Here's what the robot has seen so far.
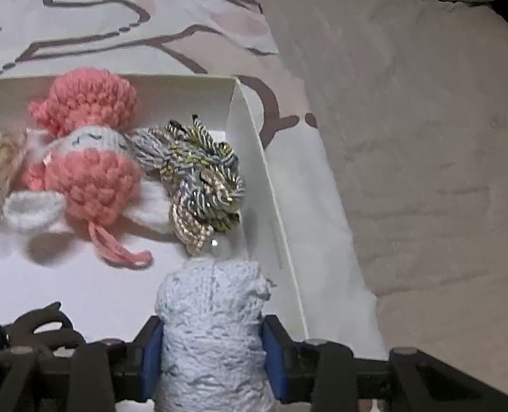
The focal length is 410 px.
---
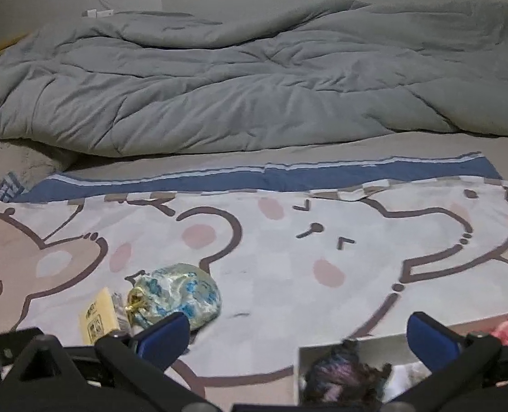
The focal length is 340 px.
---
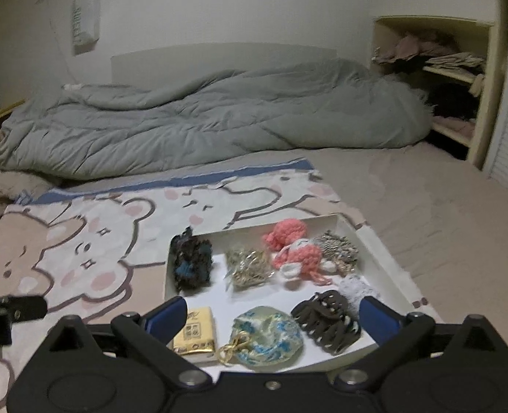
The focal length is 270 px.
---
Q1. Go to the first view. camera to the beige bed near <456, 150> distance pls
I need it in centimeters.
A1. Looks like 41.6cm.

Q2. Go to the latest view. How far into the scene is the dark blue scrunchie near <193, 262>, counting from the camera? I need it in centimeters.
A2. The camera is 41.1cm from the dark blue scrunchie near <193, 262>.

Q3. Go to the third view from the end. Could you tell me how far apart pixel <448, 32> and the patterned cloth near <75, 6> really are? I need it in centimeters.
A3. Roughly 59.5cm.

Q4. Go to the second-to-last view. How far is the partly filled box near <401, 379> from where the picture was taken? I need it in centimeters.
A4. About 24.2cm.

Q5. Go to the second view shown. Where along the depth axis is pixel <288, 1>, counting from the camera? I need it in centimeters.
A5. Maybe 97.0cm.

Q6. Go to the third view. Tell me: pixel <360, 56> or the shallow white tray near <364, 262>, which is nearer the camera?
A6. The shallow white tray near <364, 262> is nearer.

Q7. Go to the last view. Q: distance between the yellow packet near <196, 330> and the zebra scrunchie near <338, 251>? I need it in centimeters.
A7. Straight line: 25.9cm.

